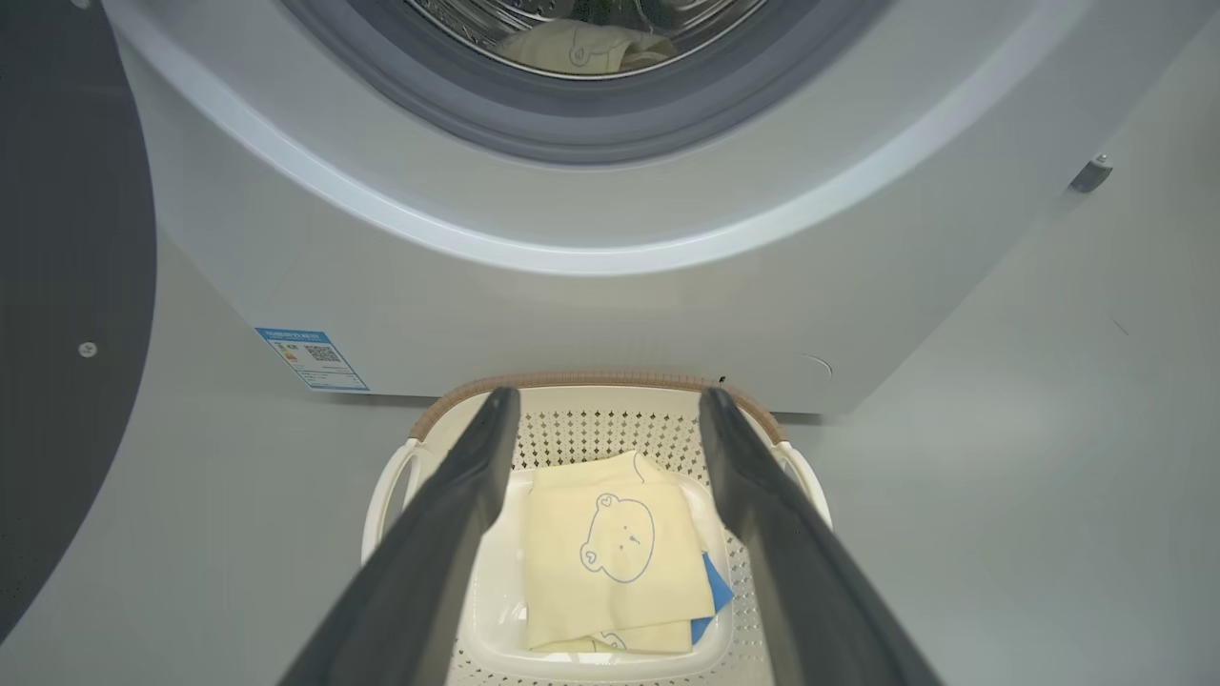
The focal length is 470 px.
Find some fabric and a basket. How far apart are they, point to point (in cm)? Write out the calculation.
Fabric: pixel (616, 573), depth ≈ 40.7 cm
Basket: pixel (599, 415), depth ≈ 40.8 cm
Difference in the image plane ≈ 13.8 cm
Depth difference = 40.8 - 40.7 = 0.1 cm
Distance = √(difference in the image plane² + depth difference²) = √(13.8² + 0.1²) = 13.8 cm
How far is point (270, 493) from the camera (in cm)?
44.4
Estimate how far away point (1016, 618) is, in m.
0.403
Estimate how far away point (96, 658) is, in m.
0.360
